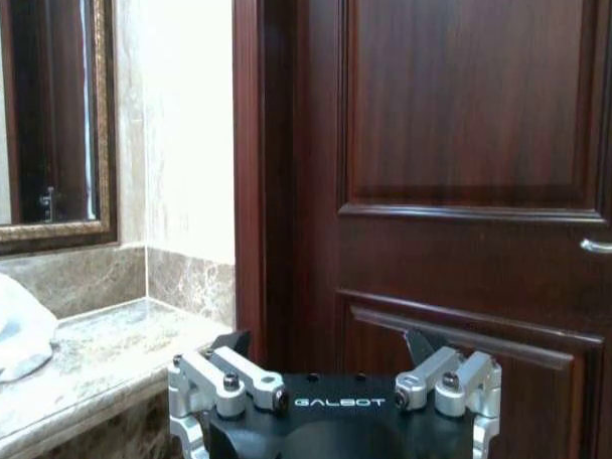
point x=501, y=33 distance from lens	520 mm
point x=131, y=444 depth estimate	589 mm
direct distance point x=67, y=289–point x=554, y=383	1015 mm
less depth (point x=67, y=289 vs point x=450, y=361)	point x=450, y=361
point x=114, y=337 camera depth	708 mm
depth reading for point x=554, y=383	504 mm
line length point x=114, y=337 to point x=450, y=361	752 mm
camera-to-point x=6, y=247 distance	696 mm
